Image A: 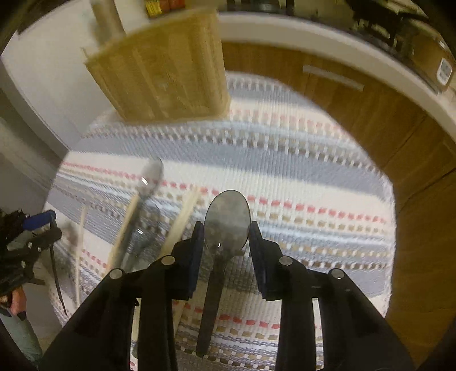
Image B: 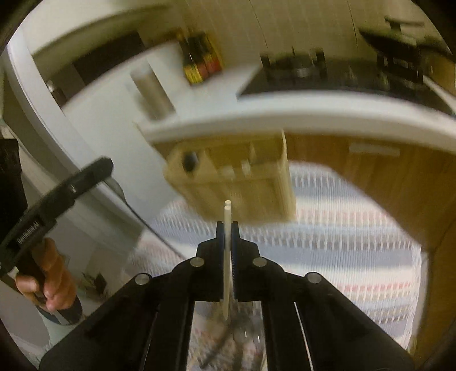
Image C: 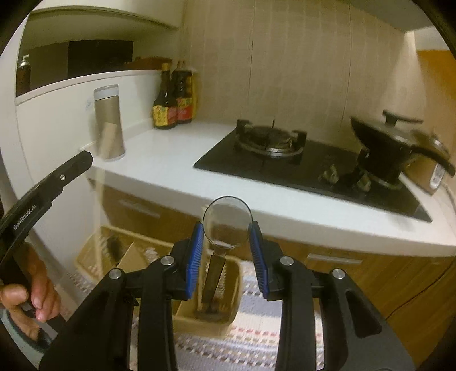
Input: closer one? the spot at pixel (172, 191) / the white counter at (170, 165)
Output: spot at pixel (172, 191)
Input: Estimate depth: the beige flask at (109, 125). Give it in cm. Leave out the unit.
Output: 35.5
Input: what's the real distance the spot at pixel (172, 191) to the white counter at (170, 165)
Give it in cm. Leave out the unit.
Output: 9.9
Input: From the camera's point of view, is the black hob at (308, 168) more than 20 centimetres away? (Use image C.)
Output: yes
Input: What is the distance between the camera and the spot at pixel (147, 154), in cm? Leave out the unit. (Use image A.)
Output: 22.6
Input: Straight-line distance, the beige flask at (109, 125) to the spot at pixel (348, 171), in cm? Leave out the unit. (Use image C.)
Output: 67.5
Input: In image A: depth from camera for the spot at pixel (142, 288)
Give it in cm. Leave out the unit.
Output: 6.1
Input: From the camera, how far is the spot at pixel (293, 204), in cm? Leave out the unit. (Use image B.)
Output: 28.7
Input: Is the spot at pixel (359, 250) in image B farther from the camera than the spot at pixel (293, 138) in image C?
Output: no
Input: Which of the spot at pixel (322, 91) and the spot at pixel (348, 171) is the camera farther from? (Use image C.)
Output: spot at pixel (322, 91)
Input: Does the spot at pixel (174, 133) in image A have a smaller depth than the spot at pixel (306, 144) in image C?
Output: yes
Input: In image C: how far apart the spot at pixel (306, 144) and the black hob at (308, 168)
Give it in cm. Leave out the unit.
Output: 22.0
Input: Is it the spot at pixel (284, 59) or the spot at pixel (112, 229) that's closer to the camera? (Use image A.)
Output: spot at pixel (112, 229)
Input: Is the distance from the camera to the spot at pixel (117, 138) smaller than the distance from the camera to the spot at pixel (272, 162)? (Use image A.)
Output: no
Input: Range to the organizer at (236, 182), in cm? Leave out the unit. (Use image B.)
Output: 22.0
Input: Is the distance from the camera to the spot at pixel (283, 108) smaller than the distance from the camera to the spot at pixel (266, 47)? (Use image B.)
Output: yes
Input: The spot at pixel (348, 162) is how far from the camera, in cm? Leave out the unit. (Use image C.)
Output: 49.0
